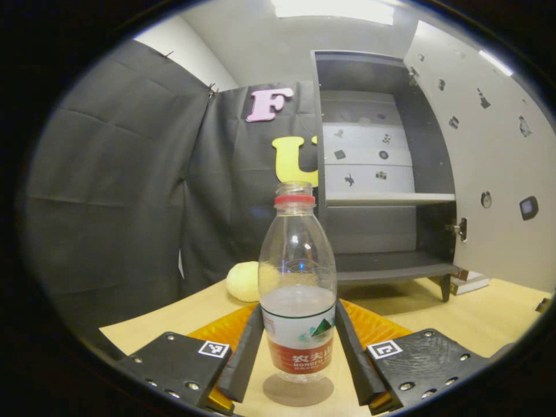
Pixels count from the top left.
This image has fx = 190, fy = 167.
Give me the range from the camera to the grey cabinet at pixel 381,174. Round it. 25 in
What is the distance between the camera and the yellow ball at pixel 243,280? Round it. 19 in
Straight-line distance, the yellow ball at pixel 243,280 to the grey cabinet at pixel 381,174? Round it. 26 in
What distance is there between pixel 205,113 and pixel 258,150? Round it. 24 in
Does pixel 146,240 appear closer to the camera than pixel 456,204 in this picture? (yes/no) no
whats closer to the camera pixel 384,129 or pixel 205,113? pixel 384,129
